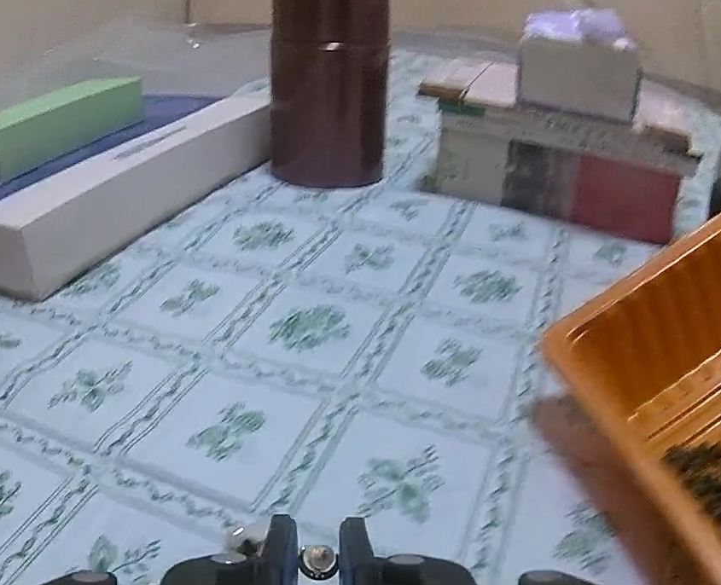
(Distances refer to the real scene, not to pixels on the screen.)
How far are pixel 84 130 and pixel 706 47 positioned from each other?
148.5 centimetres

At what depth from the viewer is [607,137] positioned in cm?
48.5

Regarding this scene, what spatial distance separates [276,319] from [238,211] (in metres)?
0.166

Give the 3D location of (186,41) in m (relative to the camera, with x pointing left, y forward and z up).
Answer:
(0.414, 1.444, 0.629)

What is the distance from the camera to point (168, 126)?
0.548m

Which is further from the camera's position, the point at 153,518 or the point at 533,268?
the point at 533,268

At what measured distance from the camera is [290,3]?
515 mm

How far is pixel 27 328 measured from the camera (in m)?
0.361

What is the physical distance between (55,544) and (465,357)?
0.761 ft

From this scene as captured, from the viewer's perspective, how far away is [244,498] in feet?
0.827

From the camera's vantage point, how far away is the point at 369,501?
0.254 metres

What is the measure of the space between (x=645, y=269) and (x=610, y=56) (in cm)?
23.2

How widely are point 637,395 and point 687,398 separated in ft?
0.092

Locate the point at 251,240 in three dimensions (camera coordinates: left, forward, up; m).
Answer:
(0.080, 0.468, 0.039)

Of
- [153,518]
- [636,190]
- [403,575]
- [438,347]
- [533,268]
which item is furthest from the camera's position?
[636,190]

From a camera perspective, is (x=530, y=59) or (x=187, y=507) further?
(x=530, y=59)

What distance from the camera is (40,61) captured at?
125.7 centimetres

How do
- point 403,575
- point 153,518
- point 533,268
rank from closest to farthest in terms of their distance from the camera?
point 403,575, point 153,518, point 533,268

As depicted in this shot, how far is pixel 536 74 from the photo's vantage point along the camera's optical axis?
472mm

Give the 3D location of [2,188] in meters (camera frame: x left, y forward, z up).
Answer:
(0.266, 0.423, 0.087)

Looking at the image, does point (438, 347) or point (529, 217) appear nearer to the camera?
point (438, 347)

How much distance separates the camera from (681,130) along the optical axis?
477 millimetres

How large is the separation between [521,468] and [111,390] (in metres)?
0.208
